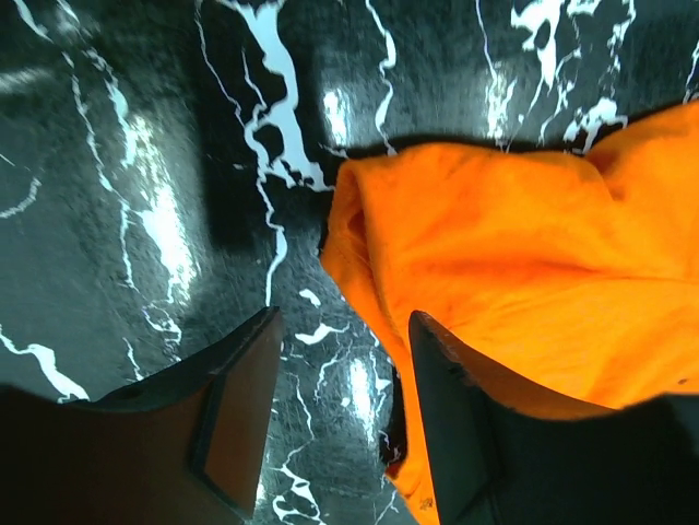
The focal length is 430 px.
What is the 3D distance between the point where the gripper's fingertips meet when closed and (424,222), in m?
0.046

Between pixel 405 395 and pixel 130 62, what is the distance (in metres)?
0.178

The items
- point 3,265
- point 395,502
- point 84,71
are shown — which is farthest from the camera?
point 395,502

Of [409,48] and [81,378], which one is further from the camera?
[81,378]

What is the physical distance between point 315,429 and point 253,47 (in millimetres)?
180

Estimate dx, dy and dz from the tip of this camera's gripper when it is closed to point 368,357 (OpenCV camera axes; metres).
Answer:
(0.010, 0.025, 0.060)

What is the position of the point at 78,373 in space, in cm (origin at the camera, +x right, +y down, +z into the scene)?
(-11.4, 4.5, 17.6)

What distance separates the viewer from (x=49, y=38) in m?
0.123

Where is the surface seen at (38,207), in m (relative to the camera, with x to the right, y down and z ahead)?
(-0.106, -0.020, 0.143)

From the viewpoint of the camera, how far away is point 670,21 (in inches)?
6.43

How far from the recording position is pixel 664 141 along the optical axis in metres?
0.175

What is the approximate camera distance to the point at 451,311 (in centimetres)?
18.0

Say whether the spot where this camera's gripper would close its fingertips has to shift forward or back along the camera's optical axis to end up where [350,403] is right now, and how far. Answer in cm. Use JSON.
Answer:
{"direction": "forward", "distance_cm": 7.2}

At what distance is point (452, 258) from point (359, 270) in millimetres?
37

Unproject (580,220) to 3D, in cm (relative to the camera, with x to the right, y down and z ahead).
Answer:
(9.1, -1.8, 16.8)

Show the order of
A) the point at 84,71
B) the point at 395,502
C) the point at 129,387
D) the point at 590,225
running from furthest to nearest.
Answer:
the point at 395,502
the point at 590,225
the point at 84,71
the point at 129,387

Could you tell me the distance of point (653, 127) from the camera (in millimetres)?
175

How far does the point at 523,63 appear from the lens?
158 millimetres

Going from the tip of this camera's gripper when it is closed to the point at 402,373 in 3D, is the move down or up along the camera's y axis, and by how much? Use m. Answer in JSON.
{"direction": "down", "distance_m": 0.031}

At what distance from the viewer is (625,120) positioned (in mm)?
179

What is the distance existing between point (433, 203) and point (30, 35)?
13.3cm

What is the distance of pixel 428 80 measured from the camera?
0.502 ft

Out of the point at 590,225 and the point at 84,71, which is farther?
the point at 590,225

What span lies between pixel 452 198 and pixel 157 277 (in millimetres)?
116

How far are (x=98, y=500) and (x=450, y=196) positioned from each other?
134 mm

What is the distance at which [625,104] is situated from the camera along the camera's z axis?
176 millimetres

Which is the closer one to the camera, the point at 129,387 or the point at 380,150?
the point at 129,387
